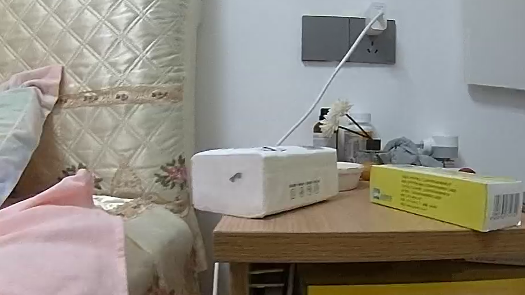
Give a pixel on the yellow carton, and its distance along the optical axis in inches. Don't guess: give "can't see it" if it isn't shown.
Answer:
[448, 197], 14.0 inches
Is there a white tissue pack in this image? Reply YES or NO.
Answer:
YES
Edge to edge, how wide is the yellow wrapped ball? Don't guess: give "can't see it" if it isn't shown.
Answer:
can't see it
